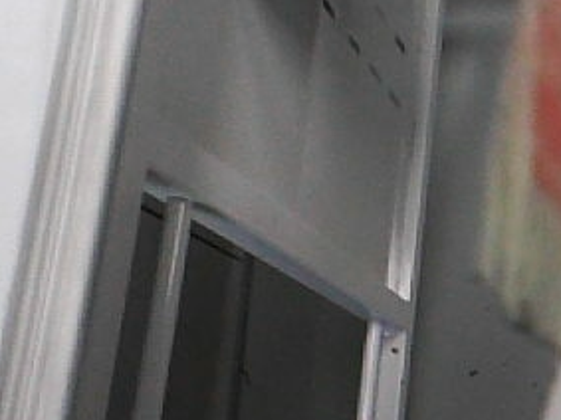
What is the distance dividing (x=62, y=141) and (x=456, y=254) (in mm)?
867

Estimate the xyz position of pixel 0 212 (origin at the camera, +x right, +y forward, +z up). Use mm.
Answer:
(-67, 246, -1)

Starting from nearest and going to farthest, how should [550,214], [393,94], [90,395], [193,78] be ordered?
1. [550,214]
2. [90,395]
3. [193,78]
4. [393,94]

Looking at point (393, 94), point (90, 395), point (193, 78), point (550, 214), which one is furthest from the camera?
point (393, 94)

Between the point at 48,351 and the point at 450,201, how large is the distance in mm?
896

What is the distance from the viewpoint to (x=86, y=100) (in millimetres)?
258

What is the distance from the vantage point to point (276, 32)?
1.504 ft

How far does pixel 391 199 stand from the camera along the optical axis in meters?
0.633

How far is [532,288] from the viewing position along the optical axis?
70 millimetres

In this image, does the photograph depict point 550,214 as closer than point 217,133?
Yes

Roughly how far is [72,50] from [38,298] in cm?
6.4

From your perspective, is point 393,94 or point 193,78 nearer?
point 193,78

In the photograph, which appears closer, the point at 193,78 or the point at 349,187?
the point at 193,78

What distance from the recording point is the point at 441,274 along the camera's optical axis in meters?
1.082

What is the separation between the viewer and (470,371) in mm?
1037

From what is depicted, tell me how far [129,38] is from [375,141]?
0.349 meters

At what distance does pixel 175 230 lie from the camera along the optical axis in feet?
1.212

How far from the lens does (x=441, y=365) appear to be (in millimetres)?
1051

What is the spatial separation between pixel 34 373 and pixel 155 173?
11.6 centimetres

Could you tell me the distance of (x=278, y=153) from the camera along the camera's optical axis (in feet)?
1.488

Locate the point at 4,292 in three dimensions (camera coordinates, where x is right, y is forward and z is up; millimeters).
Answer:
(-66, 244, -20)

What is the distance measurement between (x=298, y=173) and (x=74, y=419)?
245 mm

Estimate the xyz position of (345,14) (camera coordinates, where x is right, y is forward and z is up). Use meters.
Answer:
(0.037, 0.546, 0.108)
